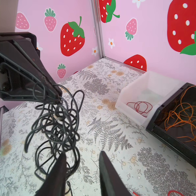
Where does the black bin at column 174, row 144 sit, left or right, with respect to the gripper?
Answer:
Right
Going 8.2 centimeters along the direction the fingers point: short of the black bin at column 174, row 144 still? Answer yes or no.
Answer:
Yes
